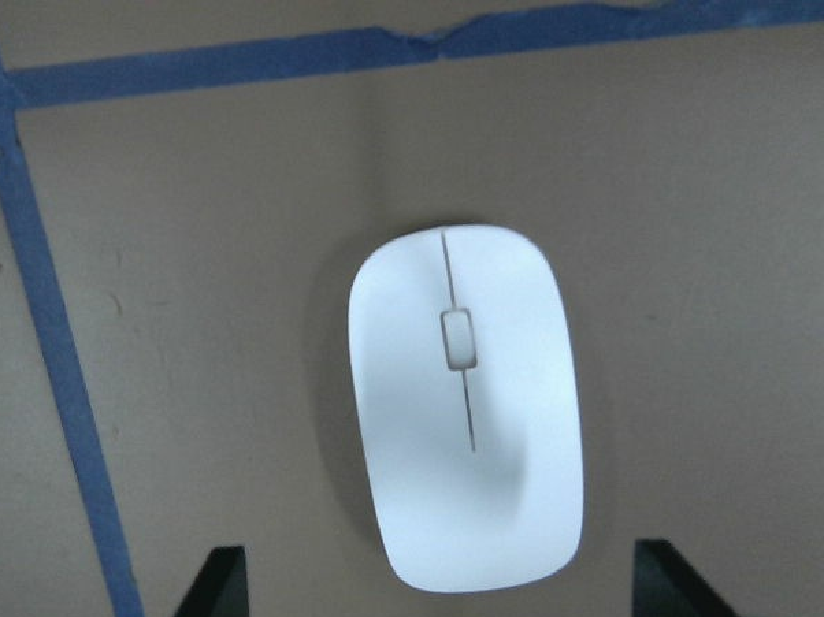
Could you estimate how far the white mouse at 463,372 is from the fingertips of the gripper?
4.8 centimeters

